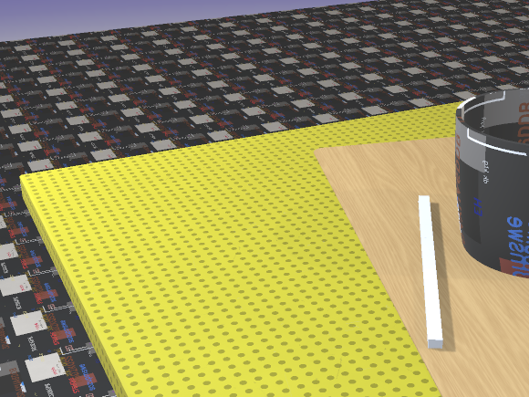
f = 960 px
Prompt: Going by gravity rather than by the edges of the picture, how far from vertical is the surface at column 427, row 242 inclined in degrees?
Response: 89

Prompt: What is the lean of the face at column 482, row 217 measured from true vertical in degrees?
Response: 6

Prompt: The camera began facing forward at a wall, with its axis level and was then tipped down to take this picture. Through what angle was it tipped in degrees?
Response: 23

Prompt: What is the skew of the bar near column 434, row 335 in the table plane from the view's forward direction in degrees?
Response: 8

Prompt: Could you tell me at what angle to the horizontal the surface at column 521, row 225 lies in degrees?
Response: 85

